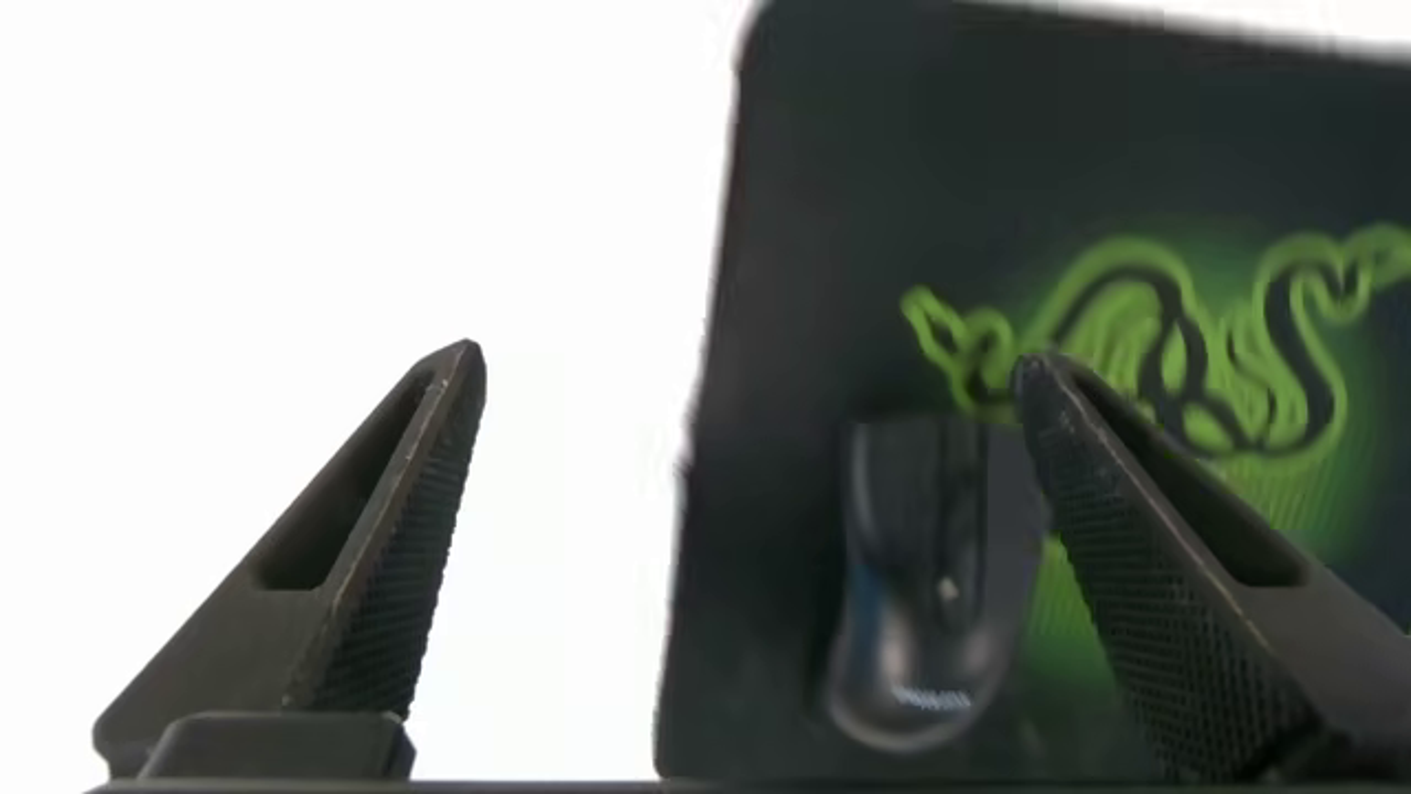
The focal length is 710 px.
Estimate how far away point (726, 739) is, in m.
0.230
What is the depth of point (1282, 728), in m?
0.066
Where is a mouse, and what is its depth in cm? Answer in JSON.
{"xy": [942, 497], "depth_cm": 18.5}
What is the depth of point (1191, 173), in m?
0.198
